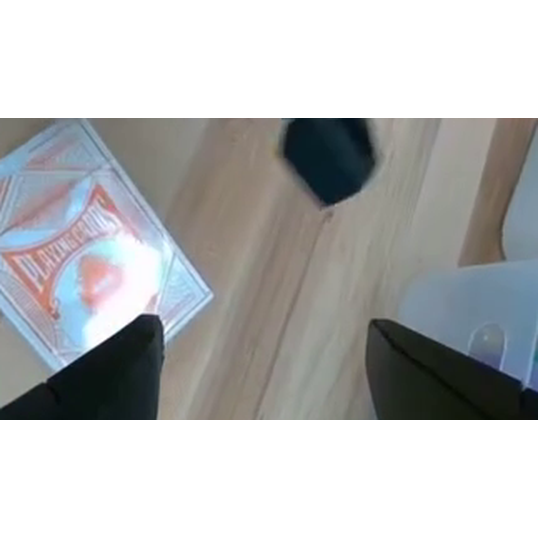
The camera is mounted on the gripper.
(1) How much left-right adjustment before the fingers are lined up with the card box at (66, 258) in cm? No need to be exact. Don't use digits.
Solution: Left by seven centimetres
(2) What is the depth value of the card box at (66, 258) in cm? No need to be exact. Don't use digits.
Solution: Twenty-two centimetres
